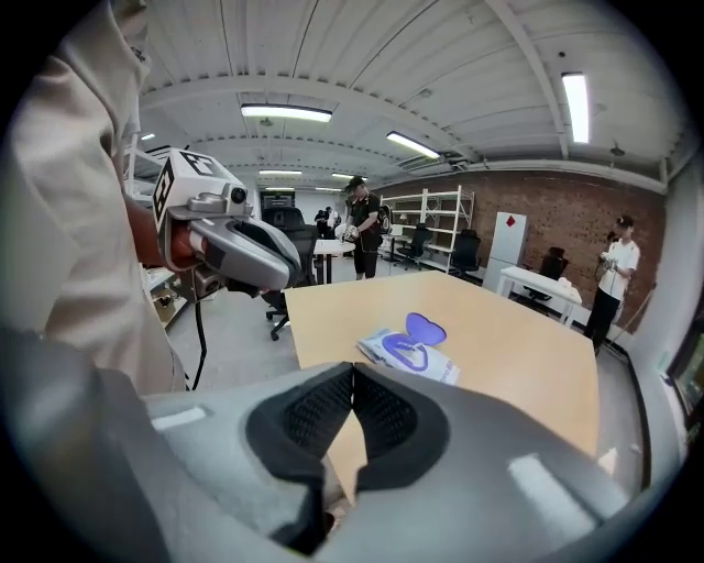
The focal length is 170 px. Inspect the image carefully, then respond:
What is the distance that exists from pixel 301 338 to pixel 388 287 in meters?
0.514

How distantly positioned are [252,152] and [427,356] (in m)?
5.557

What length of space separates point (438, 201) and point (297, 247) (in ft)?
15.084

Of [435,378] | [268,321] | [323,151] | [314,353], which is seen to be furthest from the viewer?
[323,151]

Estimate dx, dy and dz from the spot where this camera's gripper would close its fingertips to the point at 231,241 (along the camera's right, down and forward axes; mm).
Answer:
(-93, -84, 8)

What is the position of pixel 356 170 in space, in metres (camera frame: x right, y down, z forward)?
(0.099, -3.890, 5.295)

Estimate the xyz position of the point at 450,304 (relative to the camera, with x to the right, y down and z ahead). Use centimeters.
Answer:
(42.7, 10.9, 67.0)

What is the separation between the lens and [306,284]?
1489 millimetres

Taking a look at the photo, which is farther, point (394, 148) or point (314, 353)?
point (394, 148)

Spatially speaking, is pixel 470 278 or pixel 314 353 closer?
pixel 314 353

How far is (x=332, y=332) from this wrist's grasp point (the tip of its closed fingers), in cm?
40.0

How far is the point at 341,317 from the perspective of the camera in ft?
1.857

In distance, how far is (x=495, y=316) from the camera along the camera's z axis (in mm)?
567

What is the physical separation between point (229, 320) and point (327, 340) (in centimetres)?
196.9

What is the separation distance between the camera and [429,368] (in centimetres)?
32.1

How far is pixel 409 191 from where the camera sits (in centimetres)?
532.1

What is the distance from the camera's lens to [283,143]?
304.0 cm

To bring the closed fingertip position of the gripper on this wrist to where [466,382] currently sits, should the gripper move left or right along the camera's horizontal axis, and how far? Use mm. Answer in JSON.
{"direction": "right", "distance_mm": 273}

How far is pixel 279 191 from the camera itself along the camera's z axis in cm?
529.0

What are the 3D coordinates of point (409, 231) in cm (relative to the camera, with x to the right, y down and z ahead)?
(181.7, -157.7, 514.5)

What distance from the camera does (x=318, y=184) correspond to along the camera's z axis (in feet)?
17.902

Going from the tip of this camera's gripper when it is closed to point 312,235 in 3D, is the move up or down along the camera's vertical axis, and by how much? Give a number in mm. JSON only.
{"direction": "up", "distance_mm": 406}

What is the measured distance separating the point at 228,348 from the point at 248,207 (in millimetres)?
1770

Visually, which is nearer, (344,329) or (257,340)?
(344,329)

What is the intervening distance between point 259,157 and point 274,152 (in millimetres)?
644

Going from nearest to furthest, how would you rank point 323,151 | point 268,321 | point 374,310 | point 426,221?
point 374,310 → point 268,321 → point 323,151 → point 426,221

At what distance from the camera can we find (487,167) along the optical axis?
261.0 cm
